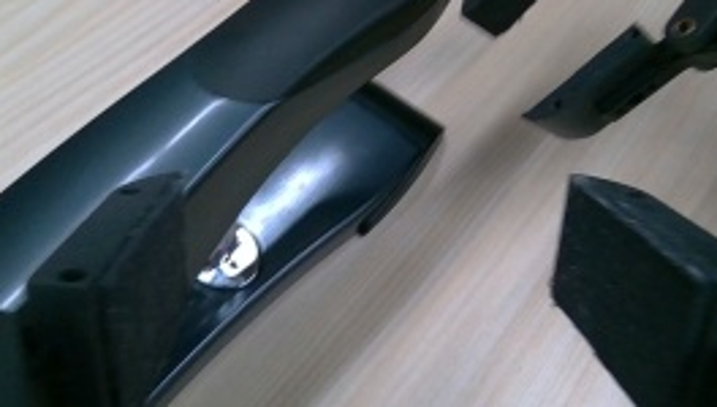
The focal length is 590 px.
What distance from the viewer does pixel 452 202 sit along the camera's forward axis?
231mm

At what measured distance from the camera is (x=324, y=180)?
0.210 m

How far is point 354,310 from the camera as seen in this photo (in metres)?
0.201

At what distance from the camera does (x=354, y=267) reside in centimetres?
21.1

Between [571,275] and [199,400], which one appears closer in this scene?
[571,275]

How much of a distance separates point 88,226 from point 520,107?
0.217 m

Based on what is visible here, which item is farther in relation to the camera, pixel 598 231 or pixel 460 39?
pixel 460 39

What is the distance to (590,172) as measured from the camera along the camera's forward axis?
0.247 metres

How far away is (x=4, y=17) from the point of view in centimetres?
26.3

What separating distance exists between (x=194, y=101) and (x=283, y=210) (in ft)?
0.253

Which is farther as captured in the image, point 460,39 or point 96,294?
point 460,39

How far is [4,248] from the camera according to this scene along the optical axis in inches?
4.31

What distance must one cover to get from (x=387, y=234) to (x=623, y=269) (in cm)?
13.5

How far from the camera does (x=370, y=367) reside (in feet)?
0.628

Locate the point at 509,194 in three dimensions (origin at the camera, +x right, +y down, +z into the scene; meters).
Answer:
(0.059, -0.004, 0.236)

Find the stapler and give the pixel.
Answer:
(302, 66)

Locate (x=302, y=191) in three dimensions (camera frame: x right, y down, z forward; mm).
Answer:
(-20, -4, 207)

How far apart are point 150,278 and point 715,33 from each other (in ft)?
0.503
